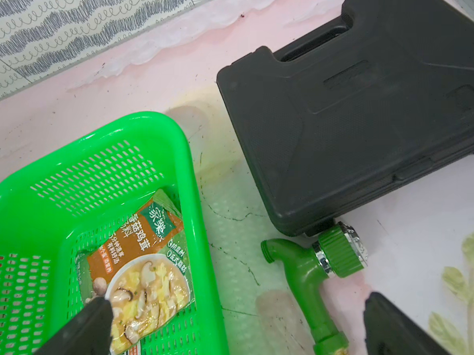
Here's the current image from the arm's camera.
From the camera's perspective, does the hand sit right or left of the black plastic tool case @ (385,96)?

left

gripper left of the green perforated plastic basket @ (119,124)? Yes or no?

no

